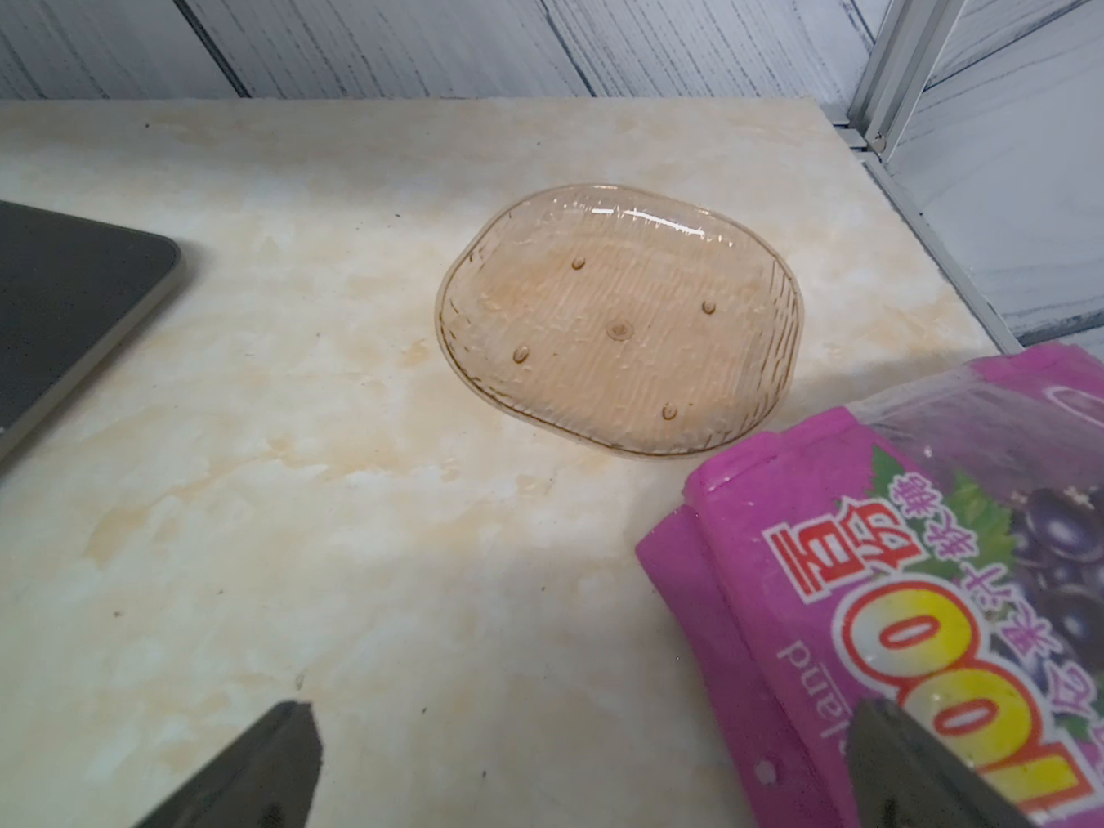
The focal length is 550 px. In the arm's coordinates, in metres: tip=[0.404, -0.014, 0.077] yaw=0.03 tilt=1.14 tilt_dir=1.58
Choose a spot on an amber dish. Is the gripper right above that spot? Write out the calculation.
Amber dish: at (620, 318)
Where the gripper would land: (576, 754)
Gap right in the picture ~ 0.014 m
Gap up in the picture ~ 0.147 m
Picture right, in the arm's axes = (cos(yaw), sin(yaw)) = (cos(0.03), sin(0.03)) = (1.000, 0.030)
Picture up, in the arm's axes = (-sin(yaw), cos(yaw)) = (-0.030, 1.000)
Move = gap right * picture right + gap up * picture up = 0.014 * (1.000, 0.030) + 0.147 * (-0.030, 1.000) = (0.010, 0.147) m
Target = tip + move = (0.404, -0.014) + (0.010, 0.147) = (0.414, 0.133) m
Distance to move = sqrt(0.010**2 + 0.147**2) = 0.147 m
Lined up (within 0.02 m)? 0.147 >= 0.02, so no
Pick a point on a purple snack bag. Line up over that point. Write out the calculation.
Purple snack bag: at (1001, 599)
Where the gripper would land: (576, 754)
Gap right in the picture ~ 0.088 m
Gap up in the picture ~ 0.021 m
Picture right, in the arm's axes = (cos(yaw), sin(yaw)) = (cos(0.03), sin(0.03)) = (1.000, 0.030)
Picture up, in the arm's axes = (-sin(yaw), cos(yaw)) = (-0.030, 1.000)
Move = gap right * picture right + gap up * picture up = 0.088 * (1.000, 0.030) + 0.021 * (-0.030, 1.000) = (0.087, 0.024) m
Target = tip + move = (0.404, -0.014) + (0.087, 0.024) = (0.491, 0.010) m
Distance to move = sqrt(0.087**2 + 0.024**2) = 0.090 m
Lined up before moving (within 0.02 m)? 0.090 >= 0.02, so no
